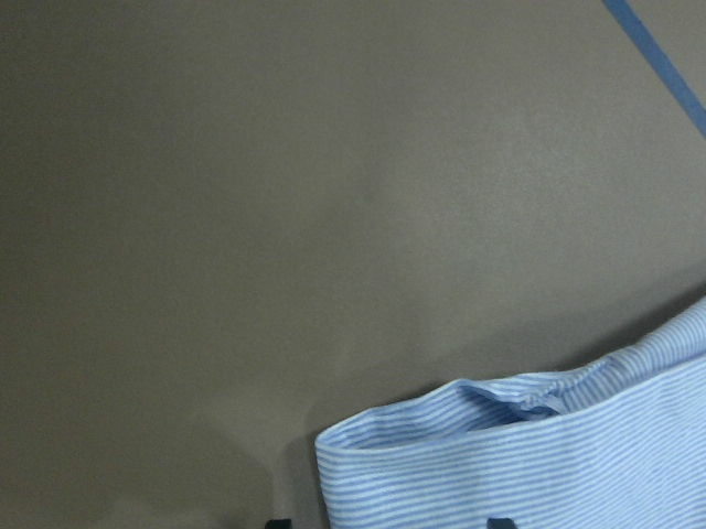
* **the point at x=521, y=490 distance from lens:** 187 millimetres
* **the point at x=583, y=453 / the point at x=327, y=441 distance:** 96 millimetres
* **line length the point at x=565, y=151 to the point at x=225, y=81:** 138 millimetres
